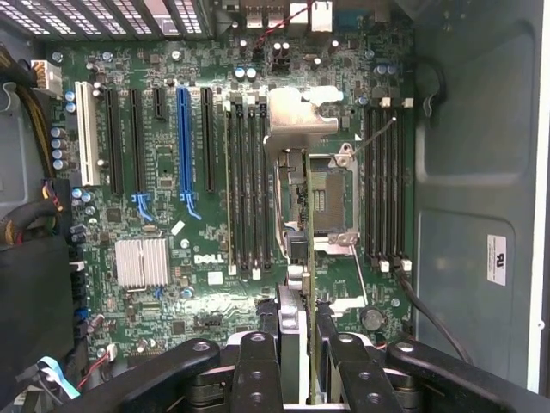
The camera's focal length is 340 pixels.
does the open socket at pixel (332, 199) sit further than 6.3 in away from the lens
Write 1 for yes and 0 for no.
1
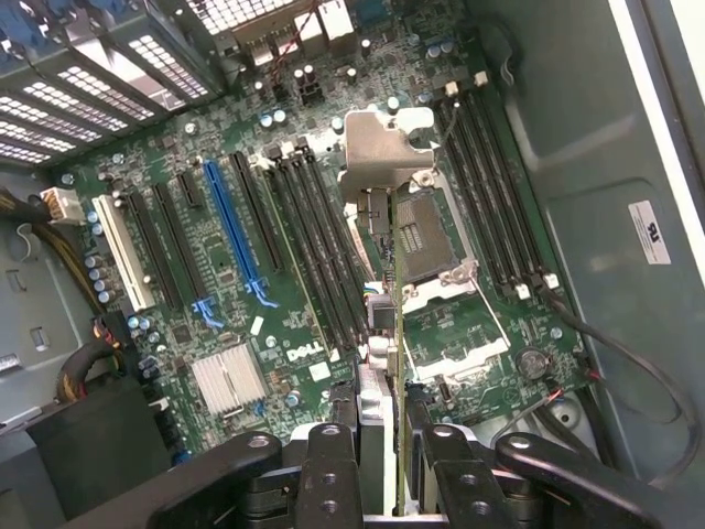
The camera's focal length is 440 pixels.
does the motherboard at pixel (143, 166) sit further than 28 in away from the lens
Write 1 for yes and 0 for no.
0
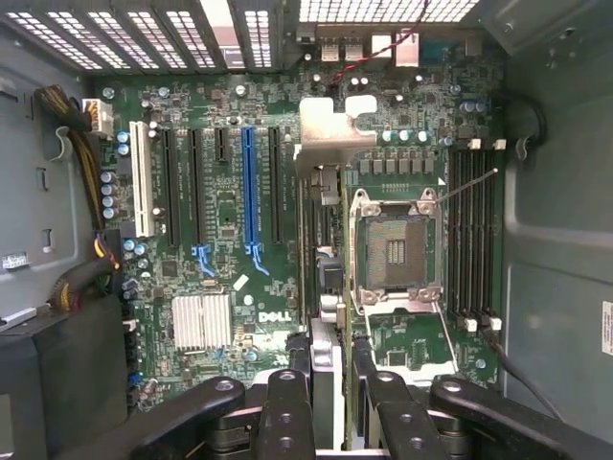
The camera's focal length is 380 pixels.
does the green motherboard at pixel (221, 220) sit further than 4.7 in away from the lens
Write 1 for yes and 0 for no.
1
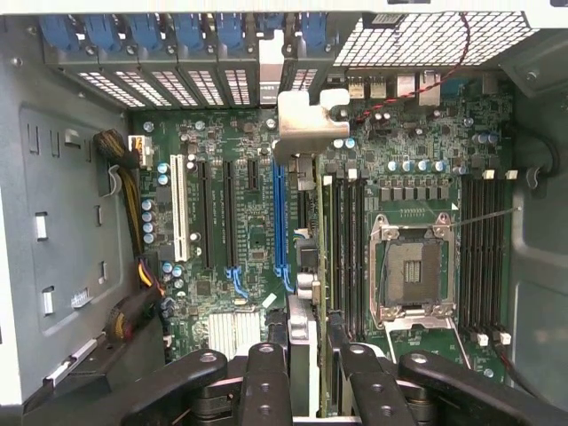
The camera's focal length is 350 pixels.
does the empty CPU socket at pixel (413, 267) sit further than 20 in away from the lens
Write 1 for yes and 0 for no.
0
